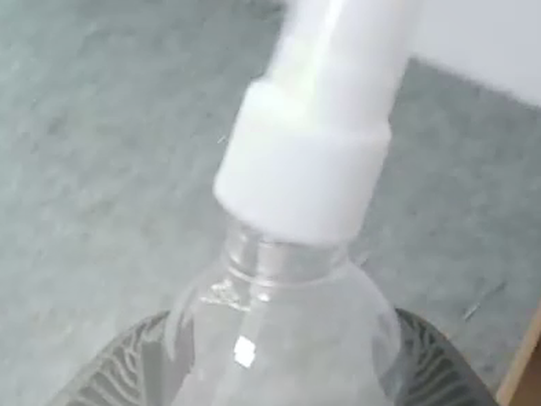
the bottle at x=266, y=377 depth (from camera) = 106 mm.
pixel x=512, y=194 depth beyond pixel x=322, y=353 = 293 mm.
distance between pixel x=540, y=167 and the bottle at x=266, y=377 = 355 mm.
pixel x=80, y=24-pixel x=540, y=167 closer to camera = Pixel x=540, y=167.
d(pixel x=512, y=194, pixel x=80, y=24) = 365 mm.
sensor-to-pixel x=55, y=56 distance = 494 mm.
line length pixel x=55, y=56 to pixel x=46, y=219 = 165 mm.
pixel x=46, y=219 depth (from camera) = 388 mm.
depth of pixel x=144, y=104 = 446 mm.
